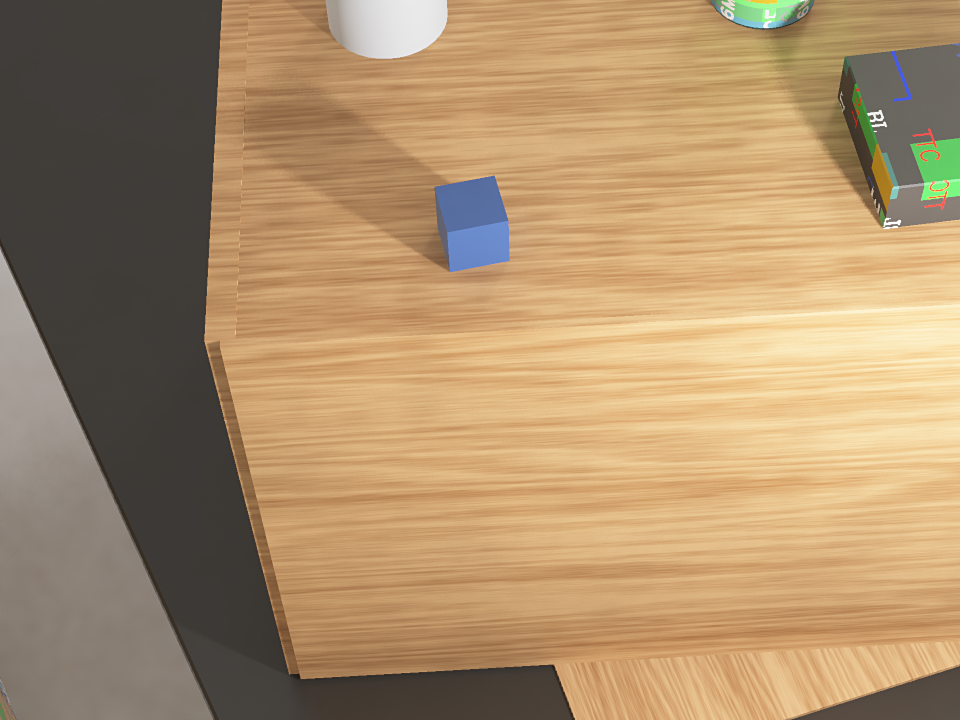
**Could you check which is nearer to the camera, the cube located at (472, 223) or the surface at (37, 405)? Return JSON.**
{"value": "cube located at (472, 223)"}

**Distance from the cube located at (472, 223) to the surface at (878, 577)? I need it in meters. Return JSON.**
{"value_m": 0.34}

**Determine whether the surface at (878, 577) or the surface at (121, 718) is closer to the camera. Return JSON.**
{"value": "surface at (878, 577)"}

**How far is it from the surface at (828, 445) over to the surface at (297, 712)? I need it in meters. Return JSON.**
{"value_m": 0.35}

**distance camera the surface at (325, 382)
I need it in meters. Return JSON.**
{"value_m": 0.82}

